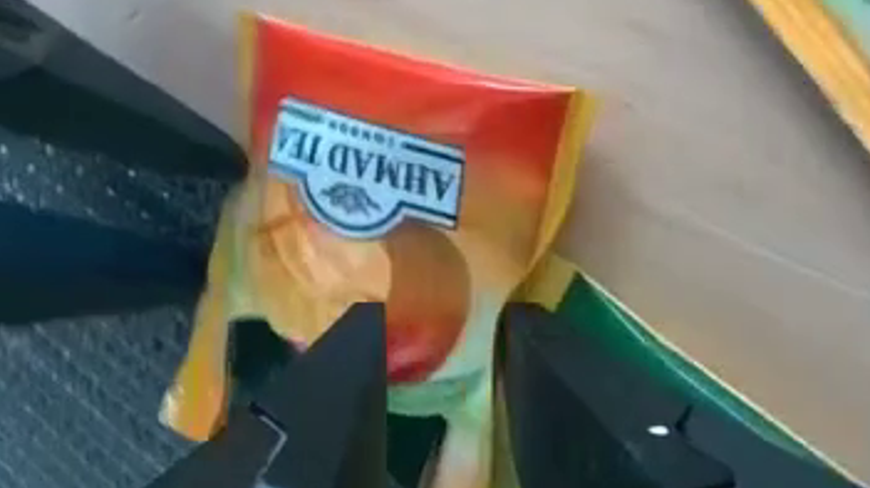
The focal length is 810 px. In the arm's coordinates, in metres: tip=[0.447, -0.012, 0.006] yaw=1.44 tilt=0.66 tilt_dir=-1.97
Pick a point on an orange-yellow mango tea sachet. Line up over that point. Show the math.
Orange-yellow mango tea sachet: pixel (400, 199)
Spot straight below the gripper: (479, 330)
Error right in the image: about -0.013 m
Error up in the image: about 0.017 m
Image right, in the arm's axes = (cos(yaw), sin(yaw)) = (cos(1.44), sin(1.44)) = (0.130, 0.991)
Image up, in the arm's axes = (-sin(yaw), cos(yaw)) = (-0.991, 0.130)
Move = error right * image right + error up * image up = -0.013 * (0.130, 0.991) + 0.017 * (-0.991, 0.130) = (-0.019, -0.011) m
New position = tip + move = (0.447, -0.012) + (-0.019, -0.011) = (0.428, -0.023) m
Length of the move = sqrt((-0.019)^2 + (-0.011)^2) = 0.022 m
Lined up already (within 0.02 m)? 0.022 >= 0.02, so no
